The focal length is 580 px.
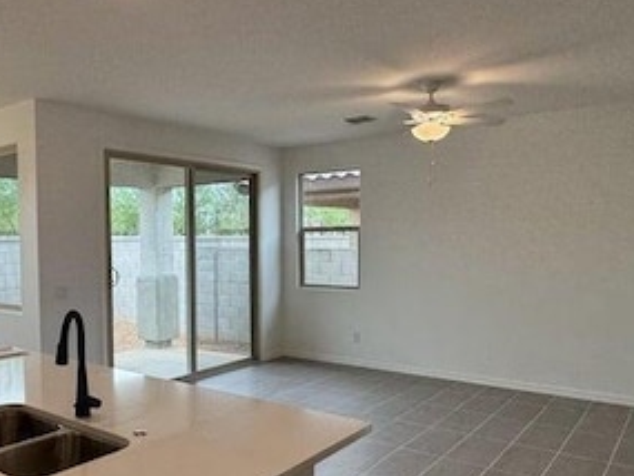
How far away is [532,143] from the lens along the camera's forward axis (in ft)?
18.9

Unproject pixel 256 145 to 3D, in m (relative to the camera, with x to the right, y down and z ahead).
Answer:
(-0.75, -1.04, 6.73)

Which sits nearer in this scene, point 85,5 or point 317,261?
point 85,5

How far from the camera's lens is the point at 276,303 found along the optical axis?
717 cm

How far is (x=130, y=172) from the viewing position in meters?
5.37

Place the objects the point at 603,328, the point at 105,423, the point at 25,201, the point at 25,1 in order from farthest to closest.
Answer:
the point at 603,328
the point at 25,201
the point at 25,1
the point at 105,423

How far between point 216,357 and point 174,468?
16.6 feet

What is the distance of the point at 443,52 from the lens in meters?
3.78

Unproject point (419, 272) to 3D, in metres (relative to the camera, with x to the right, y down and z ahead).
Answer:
(1.00, 0.39, 6.38)

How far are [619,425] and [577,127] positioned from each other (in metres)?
2.50

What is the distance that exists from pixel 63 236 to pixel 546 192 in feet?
14.0

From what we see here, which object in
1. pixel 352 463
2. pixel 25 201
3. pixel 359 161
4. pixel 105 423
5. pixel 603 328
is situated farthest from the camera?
pixel 359 161

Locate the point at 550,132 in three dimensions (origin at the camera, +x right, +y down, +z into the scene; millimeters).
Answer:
(1989, -912, 5683)

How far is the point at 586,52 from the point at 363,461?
2894 millimetres

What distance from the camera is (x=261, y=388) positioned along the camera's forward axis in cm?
560

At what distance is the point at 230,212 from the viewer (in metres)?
6.53

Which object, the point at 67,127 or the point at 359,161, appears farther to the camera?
the point at 359,161

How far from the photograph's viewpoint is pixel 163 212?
18.9 ft

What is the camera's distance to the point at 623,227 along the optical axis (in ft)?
17.7

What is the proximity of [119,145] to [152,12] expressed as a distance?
7.73 ft

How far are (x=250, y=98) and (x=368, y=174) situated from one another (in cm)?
224

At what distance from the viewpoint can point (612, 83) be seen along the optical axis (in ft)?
15.6

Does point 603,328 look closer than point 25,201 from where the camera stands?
No
